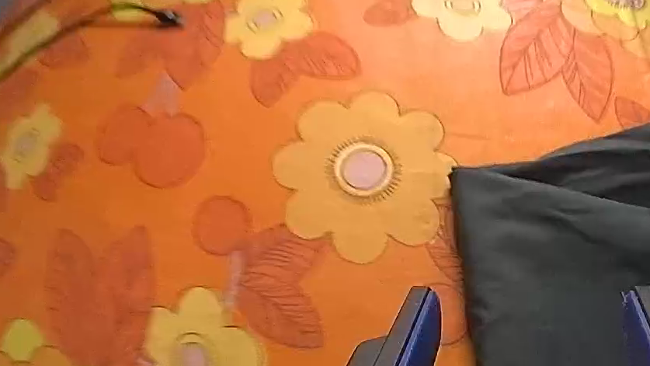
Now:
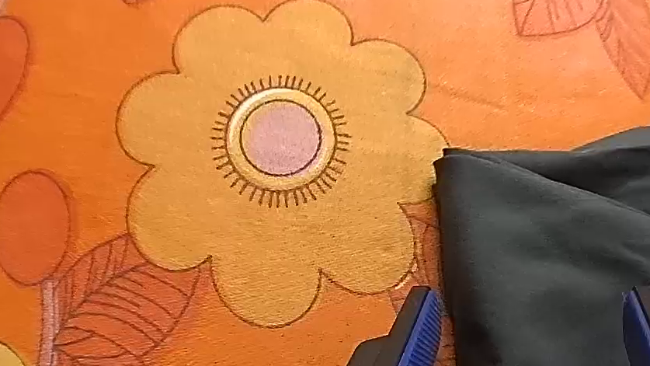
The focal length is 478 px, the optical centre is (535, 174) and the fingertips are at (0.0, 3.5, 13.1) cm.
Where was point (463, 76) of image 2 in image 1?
[467, 124]
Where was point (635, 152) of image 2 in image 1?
[576, 156]
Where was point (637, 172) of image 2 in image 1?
[576, 168]
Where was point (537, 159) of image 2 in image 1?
[511, 167]
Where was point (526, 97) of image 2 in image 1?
[509, 131]
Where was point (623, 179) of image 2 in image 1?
[565, 173]
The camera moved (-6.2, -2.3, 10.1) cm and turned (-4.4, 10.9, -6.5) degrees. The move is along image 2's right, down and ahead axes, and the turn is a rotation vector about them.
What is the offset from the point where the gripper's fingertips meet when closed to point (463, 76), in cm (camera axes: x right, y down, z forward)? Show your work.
Same point in image 1: (467, 124)
Lens distortion: small
With the camera's turn undone = (467, 124) rotated by (4.4, -10.9, 6.5) degrees = (378, 70)
Shift in x = 378 - 463 = -85 px
Pixels from centre = 378 - 535 = -157 px
Depth = (focal length * move right - pixels from centre * move ahead) / shift = (478 * (-6.2) - (-157) * 10.1) / (-85) = (-2963.6 - (-1585.7)) / (-85) = -1377.9 / (-85) = 16.2 cm
Right of the camera = (x - centre x) * depth / focal length = (463 - 535) * 16.2 / 478 = -2.4 cm
Down from the camera = (y - centre y) * depth / focal length = (76 - 174) * 16.2 / 478 = -3.3 cm
From the fingertips = (right, down, depth) - fingertips = (-2.4, -3.3, 16.2) - (0.0, 3.5, 13.1) = (-2.4, -6.8, 3.1) cm
Would closing now pinch that exact spot? no
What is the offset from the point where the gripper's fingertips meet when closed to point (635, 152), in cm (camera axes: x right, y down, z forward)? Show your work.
Same point in image 1: (576, 156)
Lens distortion: small
With the camera's turn undone = (576, 156) rotated by (4.4, -10.9, 6.5) degrees = (489, 119)
Shift in x = 489 - 635 = -146 px
Pixels from centre = 489 - 535 = -46 px
Depth = (focal length * move right - pixels from centre * move ahead) / shift = (478 * (-6.2) - (-46) * 10.1) / (-146) = (-2963.6 - (-464.6)) / (-146) = -2499 / (-146) = 17.1 cm
Right of the camera = (x - centre x) * depth / focal length = (635 - 535) * 17.1 / 478 = 3.6 cm
Down from the camera = (y - centre y) * depth / focal length = (152 - 174) * 17.1 / 478 = -0.8 cm
From the fingertips = (right, down, depth) - fingertips = (3.6, -0.8, 17.1) - (0.0, 3.5, 13.1) = (3.6, -4.3, 4.0) cm
Would closing now pinch that exact spot? no
